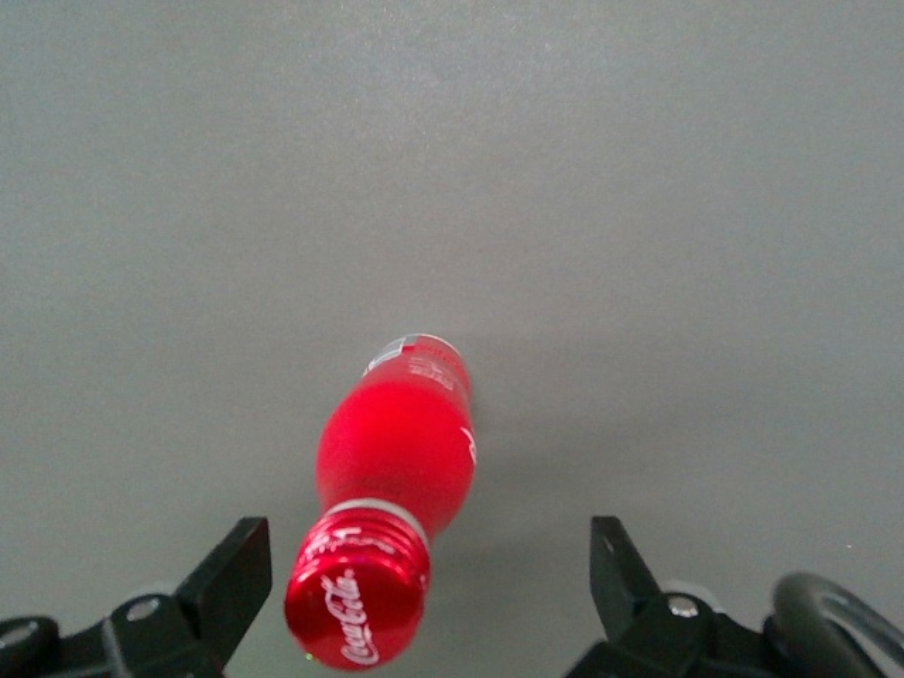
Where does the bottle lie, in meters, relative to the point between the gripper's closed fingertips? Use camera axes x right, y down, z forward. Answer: (-0.006, -0.024, -0.018)
